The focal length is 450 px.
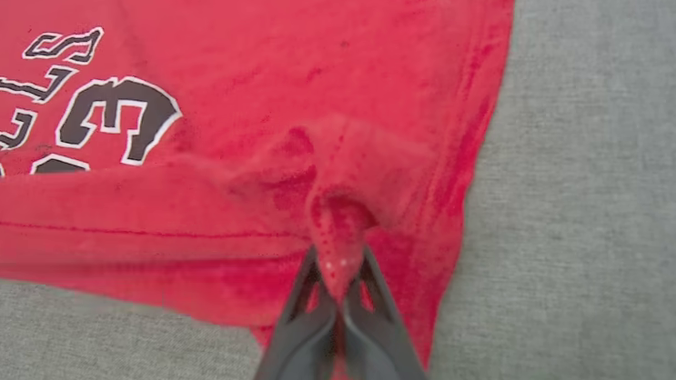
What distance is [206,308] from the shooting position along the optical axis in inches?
6.71

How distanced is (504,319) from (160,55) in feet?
0.712

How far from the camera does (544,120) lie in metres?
0.175

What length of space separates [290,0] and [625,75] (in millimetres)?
163

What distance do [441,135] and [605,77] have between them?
2.72 inches

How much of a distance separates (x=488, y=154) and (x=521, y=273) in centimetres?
4.9

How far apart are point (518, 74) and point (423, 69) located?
39mm

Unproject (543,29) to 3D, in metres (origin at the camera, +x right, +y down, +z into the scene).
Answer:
(0.089, -0.069, 0.198)

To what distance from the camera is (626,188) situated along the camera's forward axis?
6.14 inches

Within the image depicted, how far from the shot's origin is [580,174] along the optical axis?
162 mm

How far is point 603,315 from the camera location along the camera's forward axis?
0.139 m

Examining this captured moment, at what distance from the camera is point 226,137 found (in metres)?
0.205

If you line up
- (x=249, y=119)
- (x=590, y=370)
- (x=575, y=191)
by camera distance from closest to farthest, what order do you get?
1. (x=590, y=370)
2. (x=575, y=191)
3. (x=249, y=119)

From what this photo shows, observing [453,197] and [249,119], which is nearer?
[453,197]

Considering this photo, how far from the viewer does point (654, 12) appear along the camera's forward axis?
189 millimetres

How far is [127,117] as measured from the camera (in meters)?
0.225

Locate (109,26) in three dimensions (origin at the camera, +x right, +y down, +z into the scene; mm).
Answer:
(-137, -98, 272)

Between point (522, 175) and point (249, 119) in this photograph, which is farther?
point (249, 119)

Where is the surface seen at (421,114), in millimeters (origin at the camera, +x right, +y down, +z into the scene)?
(34, -31, 184)

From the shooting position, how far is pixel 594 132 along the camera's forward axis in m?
0.169

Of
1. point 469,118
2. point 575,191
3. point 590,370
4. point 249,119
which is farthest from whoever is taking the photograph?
point 249,119

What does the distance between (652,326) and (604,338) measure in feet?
0.049
